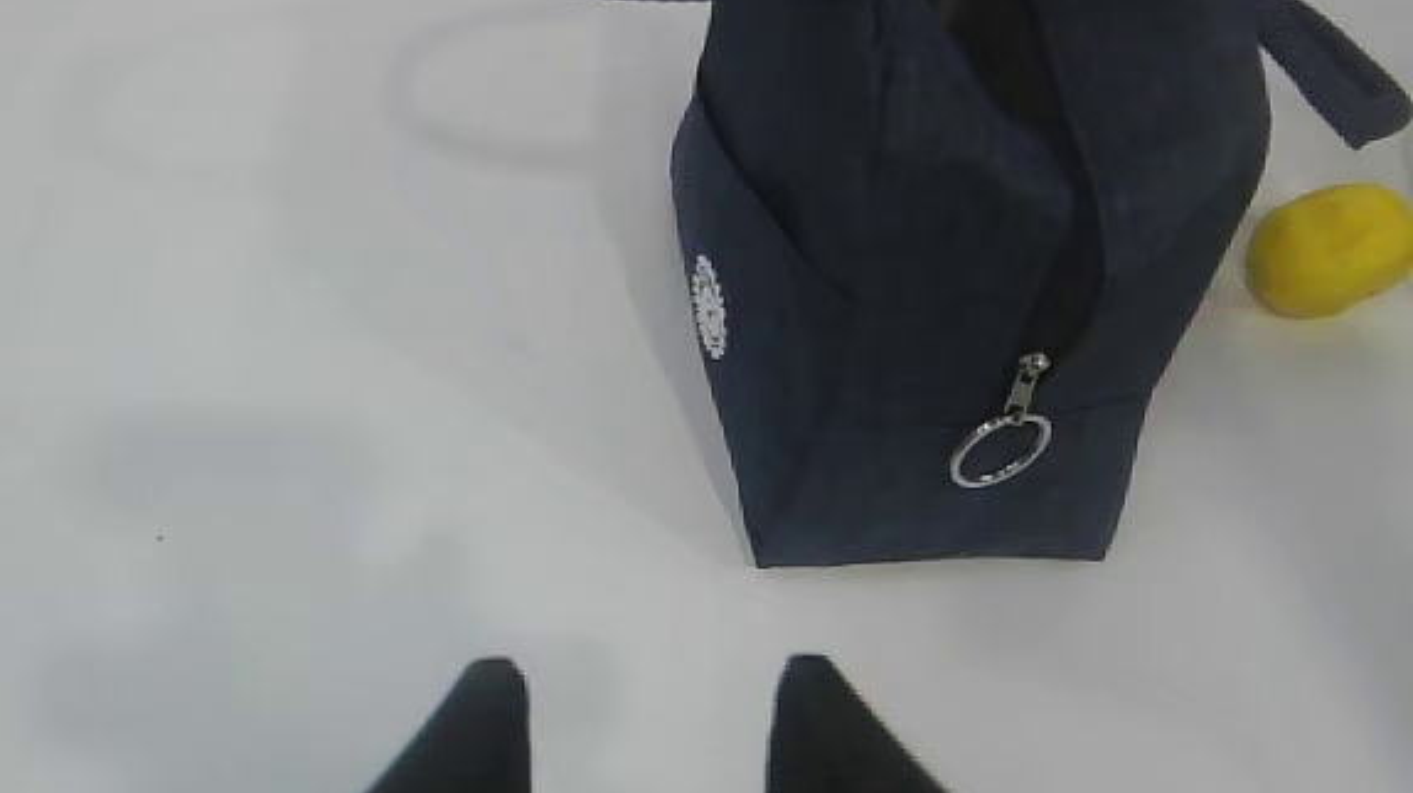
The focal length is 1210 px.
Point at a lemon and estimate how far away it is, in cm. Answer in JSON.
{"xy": [1328, 249], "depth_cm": 47.2}
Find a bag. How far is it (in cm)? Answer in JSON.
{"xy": [973, 144], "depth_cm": 30.1}
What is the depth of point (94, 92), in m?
0.552
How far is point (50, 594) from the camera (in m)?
0.407
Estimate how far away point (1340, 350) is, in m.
0.485
